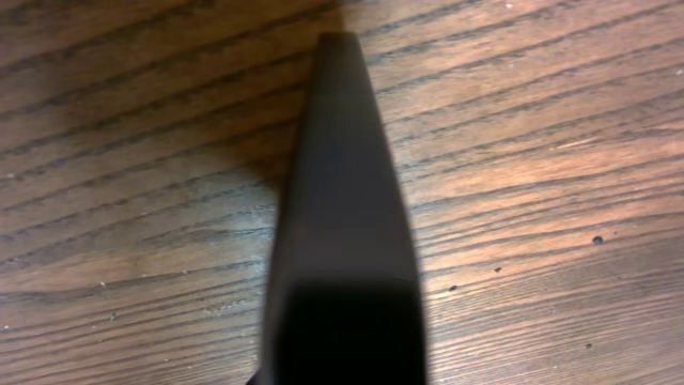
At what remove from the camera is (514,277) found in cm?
13.3

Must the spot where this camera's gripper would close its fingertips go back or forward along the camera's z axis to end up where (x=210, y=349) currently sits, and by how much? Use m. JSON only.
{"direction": "forward", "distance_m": 0.033}

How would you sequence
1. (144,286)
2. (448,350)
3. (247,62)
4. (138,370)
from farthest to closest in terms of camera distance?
(448,350), (138,370), (144,286), (247,62)

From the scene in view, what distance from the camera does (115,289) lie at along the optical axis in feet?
0.348

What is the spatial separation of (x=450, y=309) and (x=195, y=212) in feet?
0.334

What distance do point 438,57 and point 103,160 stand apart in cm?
8.5

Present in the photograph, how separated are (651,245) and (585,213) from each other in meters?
0.042

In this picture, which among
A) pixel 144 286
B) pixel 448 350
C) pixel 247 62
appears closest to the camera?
pixel 247 62

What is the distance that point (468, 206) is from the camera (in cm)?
11.0

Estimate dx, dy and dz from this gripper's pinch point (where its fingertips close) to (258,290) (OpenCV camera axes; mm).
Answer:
(-27, -1, 20)

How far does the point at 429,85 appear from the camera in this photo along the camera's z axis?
86 millimetres

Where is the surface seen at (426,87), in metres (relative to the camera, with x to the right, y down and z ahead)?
(0.021, -0.027, 0.087)

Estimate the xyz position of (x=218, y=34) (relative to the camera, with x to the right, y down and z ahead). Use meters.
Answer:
(-0.026, -0.034, 0.073)

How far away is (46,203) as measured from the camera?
0.088 meters

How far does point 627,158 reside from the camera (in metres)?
0.109

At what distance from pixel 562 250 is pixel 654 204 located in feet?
0.114

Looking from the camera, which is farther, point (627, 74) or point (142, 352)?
point (142, 352)

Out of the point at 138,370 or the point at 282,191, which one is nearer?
the point at 282,191

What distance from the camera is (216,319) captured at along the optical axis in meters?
0.120

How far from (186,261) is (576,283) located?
149mm

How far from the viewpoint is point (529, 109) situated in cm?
9.5

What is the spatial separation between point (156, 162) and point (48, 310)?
0.066 meters

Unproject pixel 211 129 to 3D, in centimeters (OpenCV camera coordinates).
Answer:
(-3.2, -1.5, 8.4)

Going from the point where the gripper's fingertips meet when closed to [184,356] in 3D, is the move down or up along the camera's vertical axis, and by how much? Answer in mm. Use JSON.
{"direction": "down", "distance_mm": 27}

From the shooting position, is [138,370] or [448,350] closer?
[138,370]

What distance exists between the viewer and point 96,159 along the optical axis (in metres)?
0.084

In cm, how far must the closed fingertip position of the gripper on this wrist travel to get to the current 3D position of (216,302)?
4.6
